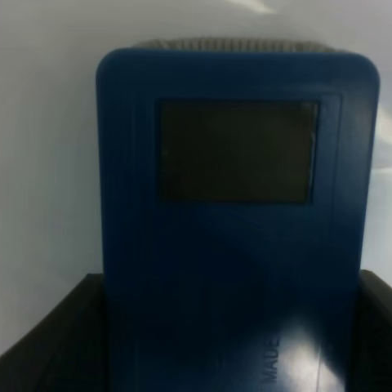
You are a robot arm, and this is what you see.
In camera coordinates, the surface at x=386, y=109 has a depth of 0.129 meters.
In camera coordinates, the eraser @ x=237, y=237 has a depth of 0.103 meters.
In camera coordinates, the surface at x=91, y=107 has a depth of 0.132 meters.
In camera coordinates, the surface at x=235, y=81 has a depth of 0.096 meters.
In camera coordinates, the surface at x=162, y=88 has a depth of 0.096 meters.
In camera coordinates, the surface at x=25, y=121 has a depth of 0.134 meters.
